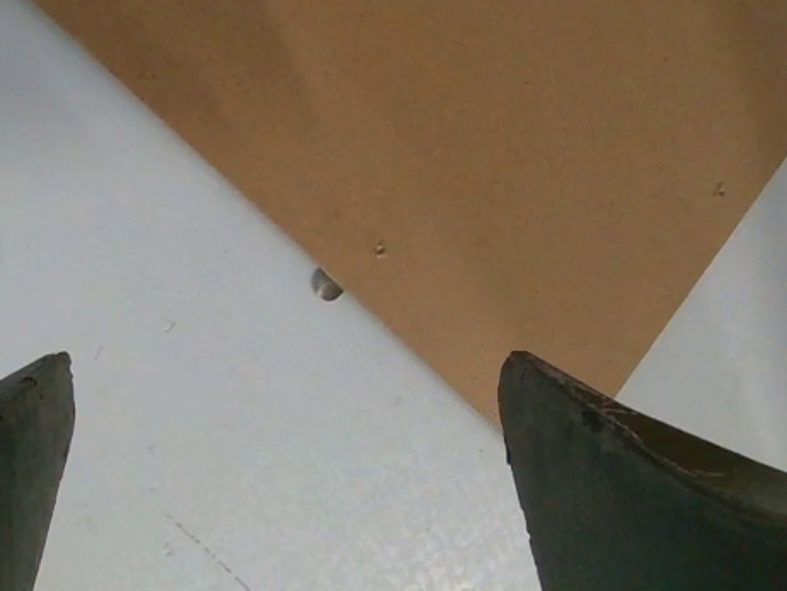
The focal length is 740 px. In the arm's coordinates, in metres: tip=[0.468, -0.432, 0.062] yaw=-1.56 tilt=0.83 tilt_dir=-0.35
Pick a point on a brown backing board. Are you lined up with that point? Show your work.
Brown backing board: pixel (499, 67)
Spot straight below the gripper: (222, 335)
Gap right in the image ≈ 0.083 m
Gap up in the image ≈ 0.073 m
Image right, in the arm's axes = (cos(yaw), sin(yaw)) = (cos(-1.56), sin(-1.56)) = (0.011, -1.000)
Image up, in the arm's axes = (-sin(yaw), cos(yaw)) = (1.000, 0.011)
Move = gap right × image right + gap up × image up = 0.083 × (0.011, -1.000) + 0.073 × (1.000, 0.011) = (0.074, -0.082) m
Target = tip + move = (0.468, -0.432) + (0.074, -0.082) = (0.542, -0.514) m
Distance to move = √(0.074² + (-0.082)²) = 0.110 m
Lined up (within 0.02 m)? 0.110 ≥ 0.02, so no
